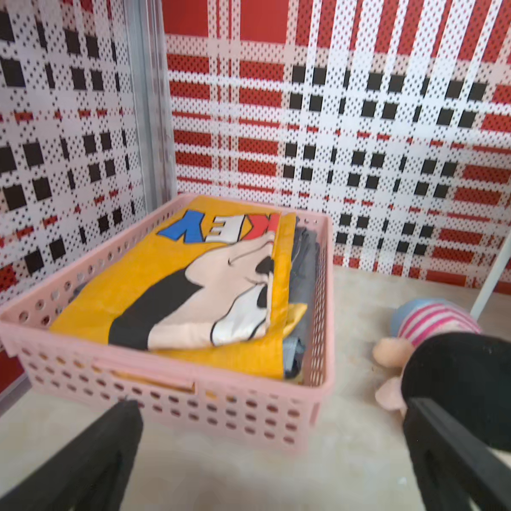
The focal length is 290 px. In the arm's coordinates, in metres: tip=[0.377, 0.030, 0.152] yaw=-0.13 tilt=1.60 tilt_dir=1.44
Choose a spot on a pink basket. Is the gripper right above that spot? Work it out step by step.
Pink basket: at (257, 410)
Spot straight below the gripper: below the picture
Error right in the picture: about -0.002 m
Error up in the picture: about 0.075 m
Picture right, in the arm's axes = (cos(yaw), sin(yaw)) = (cos(-0.13), sin(-0.13)) = (0.992, -0.130)
Picture up, in the arm's axes = (-sin(yaw), cos(yaw)) = (0.130, 0.992)
Move = error right * picture right + error up * picture up = -0.002 * (0.992, -0.130) + 0.075 * (0.130, 0.992) = (0.008, 0.075) m
Goal = tip + move = (0.377, 0.030) + (0.008, 0.075) = (0.385, 0.105) m
Length of the move = sqrt(0.008^2 + 0.075^2) = 0.075 m
Lined up (within 0.02 m)? 0.075 >= 0.02, so no
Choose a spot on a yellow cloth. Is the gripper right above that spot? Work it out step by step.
Yellow cloth: at (158, 256)
Spot straight below the gripper: below the picture
Error right in the picture: about -0.115 m
Error up in the picture: about 0.209 m
Picture right, in the arm's axes = (cos(yaw), sin(yaw)) = (cos(-0.13), sin(-0.13)) = (0.992, -0.130)
Picture up, in the arm's axes = (-sin(yaw), cos(yaw)) = (0.130, 0.992)
Move = error right * picture right + error up * picture up = -0.115 * (0.992, -0.130) + 0.209 * (0.130, 0.992) = (-0.087, 0.222) m
Goal = tip + move = (0.377, 0.030) + (-0.087, 0.222) = (0.290, 0.252) m
Length of the move = sqrt((-0.087)^2 + 0.222^2) = 0.238 m
Lined up (within 0.02 m)? 0.238 >= 0.02, so no
